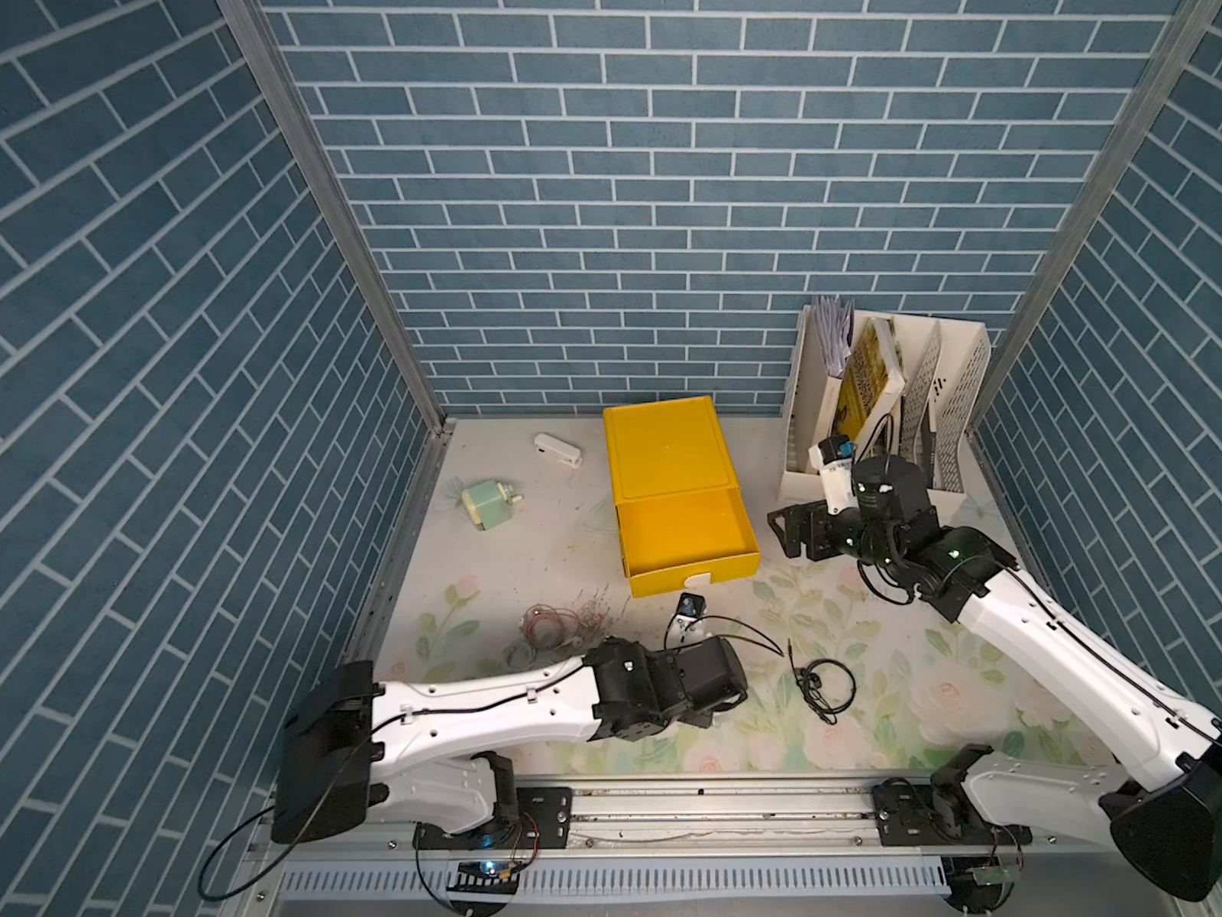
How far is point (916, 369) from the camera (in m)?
1.105
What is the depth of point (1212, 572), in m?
0.708
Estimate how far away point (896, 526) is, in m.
0.564
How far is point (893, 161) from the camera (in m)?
0.862
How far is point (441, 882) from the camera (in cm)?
71.0
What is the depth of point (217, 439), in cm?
68.1
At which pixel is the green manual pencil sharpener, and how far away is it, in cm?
(489, 502), 99.7 cm
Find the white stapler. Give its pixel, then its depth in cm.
(546, 445), 115.1 cm
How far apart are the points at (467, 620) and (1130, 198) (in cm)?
122.2
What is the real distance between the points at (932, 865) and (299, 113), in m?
1.331
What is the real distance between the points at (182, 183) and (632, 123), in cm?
55.2
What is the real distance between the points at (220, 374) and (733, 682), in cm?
70.6
